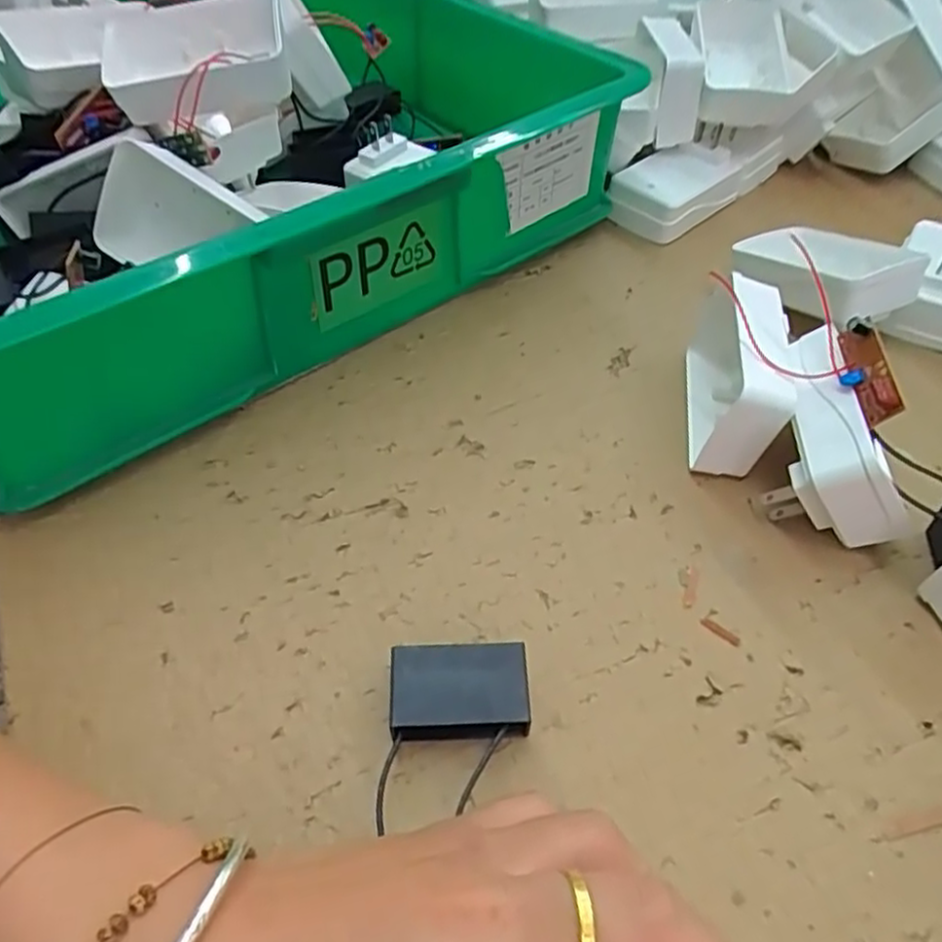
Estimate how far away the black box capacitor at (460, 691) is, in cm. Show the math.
Opposite edges: (390, 691), (529, 691)
True size ≈ 4.9 cm
Apparent size = 529 - 390 = 139 px
Focal length ≈ 690 px
Depth = focal length × true size / apparent size = 690 × 4.9 / 139 = 24.3 cm
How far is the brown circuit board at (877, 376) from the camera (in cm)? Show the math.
Opposite edges: (853, 328), (888, 419)
True size ≈ 3.9 cm
Apparent size = √((888 - 853)² + (419 - 328)²) = 97 px
Depth = focal length × true size / apparent size = 690 × 3.9 / 97 = 27.7 cm
